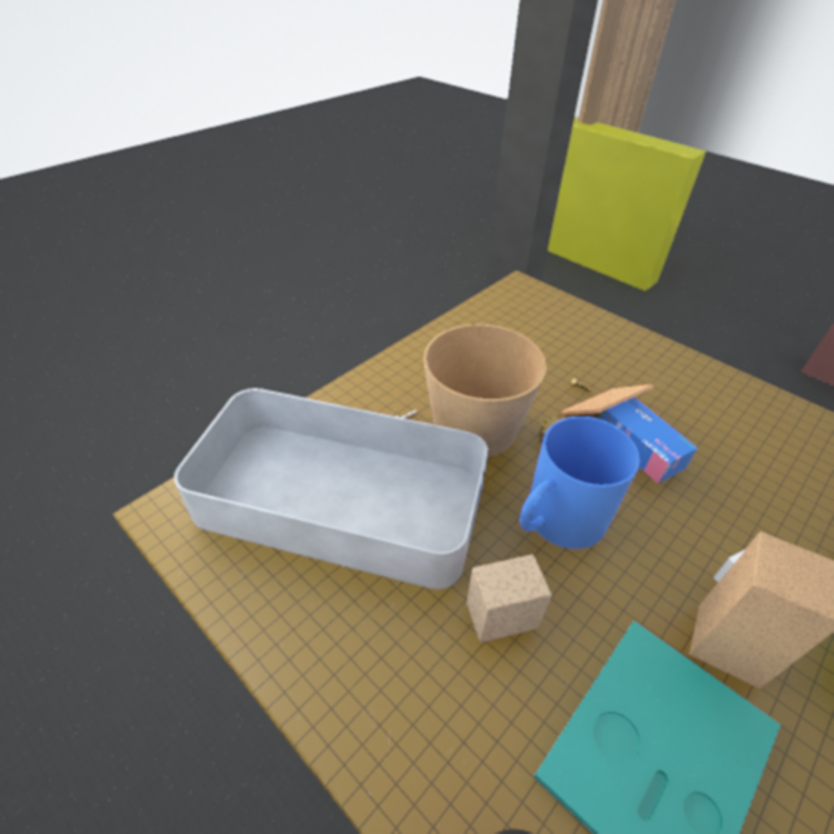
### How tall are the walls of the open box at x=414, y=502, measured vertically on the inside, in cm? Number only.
6.5

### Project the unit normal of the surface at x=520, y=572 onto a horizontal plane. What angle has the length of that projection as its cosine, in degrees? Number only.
90

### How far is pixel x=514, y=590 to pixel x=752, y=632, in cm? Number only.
19.8

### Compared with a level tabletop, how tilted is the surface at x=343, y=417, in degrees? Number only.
90

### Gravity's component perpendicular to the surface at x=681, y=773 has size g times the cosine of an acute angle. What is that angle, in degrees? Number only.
0

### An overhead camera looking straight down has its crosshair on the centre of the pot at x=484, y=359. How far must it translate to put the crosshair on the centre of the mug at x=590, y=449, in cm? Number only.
17.0

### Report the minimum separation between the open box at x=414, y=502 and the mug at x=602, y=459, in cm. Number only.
4.7

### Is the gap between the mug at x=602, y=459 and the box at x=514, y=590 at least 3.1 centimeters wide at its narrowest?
yes

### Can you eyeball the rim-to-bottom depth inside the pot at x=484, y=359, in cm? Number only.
11.1

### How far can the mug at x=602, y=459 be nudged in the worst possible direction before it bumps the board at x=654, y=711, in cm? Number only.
9.1

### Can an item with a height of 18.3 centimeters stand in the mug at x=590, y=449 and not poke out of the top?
no

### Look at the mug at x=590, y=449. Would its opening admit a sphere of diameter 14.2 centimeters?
no

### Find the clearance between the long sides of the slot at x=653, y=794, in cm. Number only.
1.1

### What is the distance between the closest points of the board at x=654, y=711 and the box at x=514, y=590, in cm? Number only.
6.6

